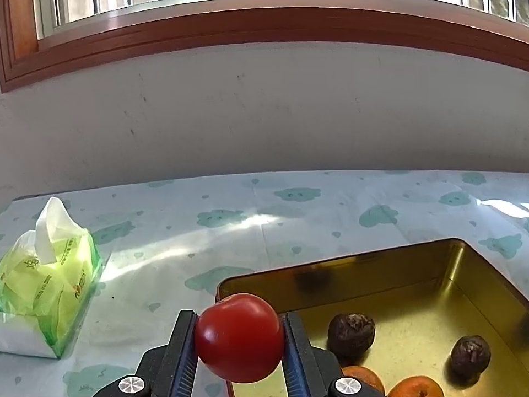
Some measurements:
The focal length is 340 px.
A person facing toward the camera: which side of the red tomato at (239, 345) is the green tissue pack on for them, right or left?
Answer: right
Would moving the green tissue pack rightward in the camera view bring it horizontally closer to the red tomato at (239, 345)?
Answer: yes
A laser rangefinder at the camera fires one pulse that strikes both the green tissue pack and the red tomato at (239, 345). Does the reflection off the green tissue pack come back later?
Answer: yes
